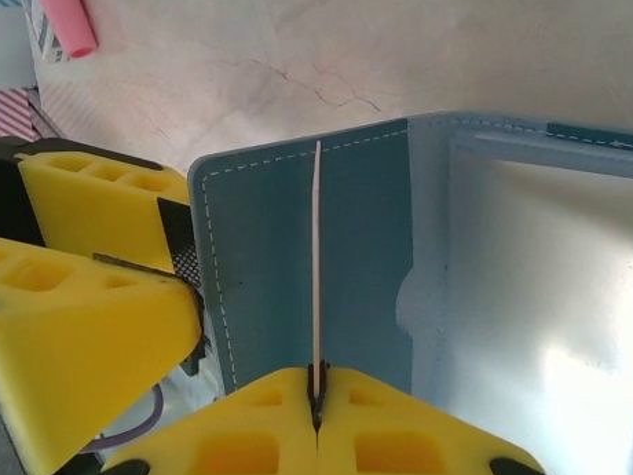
Would you say the card holder at (607,245) is left or right of the gripper?
Right, that's it.
left or right to line up w/ the wallet?
For the wallet, it's right.
Relative to the claw's center line in the wrist camera, how far up or down is the card holder at (607,245) (millimetres)?
8 millimetres up relative to the gripper axis.
